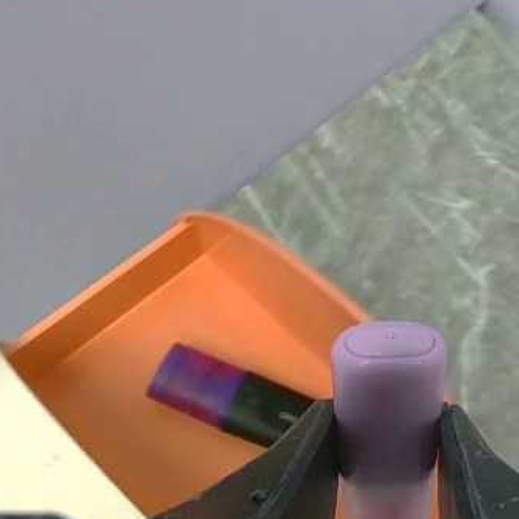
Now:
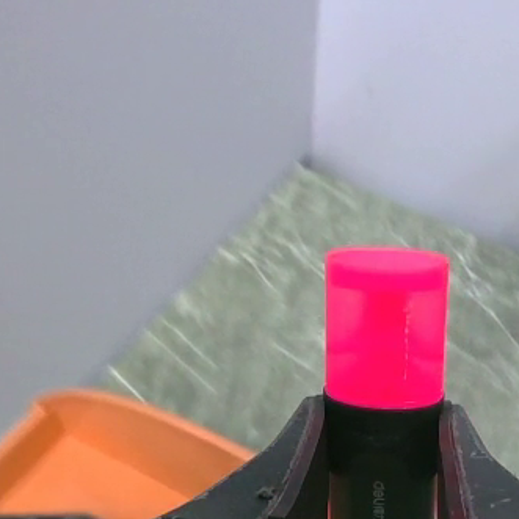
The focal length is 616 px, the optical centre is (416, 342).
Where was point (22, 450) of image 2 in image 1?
[164, 258]
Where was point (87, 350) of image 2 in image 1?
[228, 164]
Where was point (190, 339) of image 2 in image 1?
[326, 176]
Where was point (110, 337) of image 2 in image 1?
[252, 156]
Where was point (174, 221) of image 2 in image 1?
[336, 47]
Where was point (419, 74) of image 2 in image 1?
out of view
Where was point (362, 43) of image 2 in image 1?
out of view
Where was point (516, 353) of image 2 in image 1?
out of view
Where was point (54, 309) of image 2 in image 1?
[206, 117]
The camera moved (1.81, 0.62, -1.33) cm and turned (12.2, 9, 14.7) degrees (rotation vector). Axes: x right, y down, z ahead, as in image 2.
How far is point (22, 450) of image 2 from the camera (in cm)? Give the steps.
Same point in image 1: (164, 258)
Lens distortion: too large to triangulate
Depth ~ 25.4 cm
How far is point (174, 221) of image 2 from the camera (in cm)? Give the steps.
Same point in image 1: (336, 47)
Lens distortion: small
Without the rotation = (336, 47) rotated by (-12.2, -9, -14.7) degrees = (190, 226)
Disparity in x = 190 - 174 = 16 px
Pixels from centre = 190 - 416 = -226 px
Depth = (focal length * move right - pixels from centre * move ahead) / disparity = (616 * 1.81 - (-226) * (-1.33)) / 16 = (1114.96 - 300.58) / 16 = 814.38 / 16 = 50.9 cm
